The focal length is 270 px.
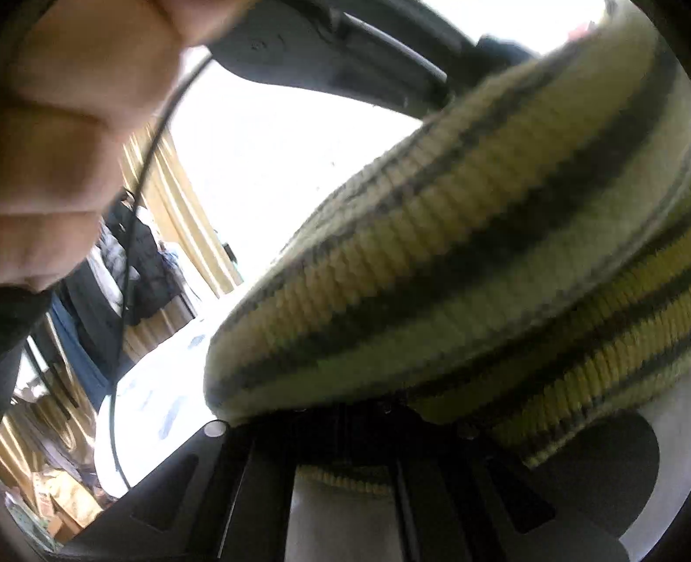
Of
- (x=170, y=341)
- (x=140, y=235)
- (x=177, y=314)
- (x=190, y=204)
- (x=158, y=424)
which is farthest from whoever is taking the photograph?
(x=190, y=204)

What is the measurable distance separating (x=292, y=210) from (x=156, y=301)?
136.4cm

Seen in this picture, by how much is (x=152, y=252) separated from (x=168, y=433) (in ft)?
4.625

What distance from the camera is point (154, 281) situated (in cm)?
120.8

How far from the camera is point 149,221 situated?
53.68 inches

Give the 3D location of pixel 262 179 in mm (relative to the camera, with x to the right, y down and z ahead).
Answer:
(-704, -867, 2116)

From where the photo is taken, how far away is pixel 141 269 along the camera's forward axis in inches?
44.95

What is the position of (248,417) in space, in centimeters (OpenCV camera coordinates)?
(-3.3, 4.6, 7.8)

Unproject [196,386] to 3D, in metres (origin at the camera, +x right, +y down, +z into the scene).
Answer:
(-0.158, 0.112, 0.239)

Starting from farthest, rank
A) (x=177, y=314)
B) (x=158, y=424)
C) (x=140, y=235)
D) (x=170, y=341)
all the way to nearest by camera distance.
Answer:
(x=177, y=314)
(x=140, y=235)
(x=170, y=341)
(x=158, y=424)

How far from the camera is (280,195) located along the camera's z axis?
2.179 metres

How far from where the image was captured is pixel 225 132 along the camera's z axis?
1954 millimetres

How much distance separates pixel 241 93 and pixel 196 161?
2.449 ft

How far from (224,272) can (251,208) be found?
1.966 ft

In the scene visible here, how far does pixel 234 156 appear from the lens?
6.652ft

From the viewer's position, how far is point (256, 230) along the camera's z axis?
227.3 centimetres

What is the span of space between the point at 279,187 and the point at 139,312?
148.5 cm

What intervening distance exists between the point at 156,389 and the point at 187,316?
5.257 feet

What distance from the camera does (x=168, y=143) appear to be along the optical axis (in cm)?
193.1

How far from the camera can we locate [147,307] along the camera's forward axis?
123.9 centimetres

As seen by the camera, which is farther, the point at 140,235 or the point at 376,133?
the point at 376,133

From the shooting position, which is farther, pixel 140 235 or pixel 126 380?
pixel 140 235

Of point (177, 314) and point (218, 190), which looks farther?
point (218, 190)
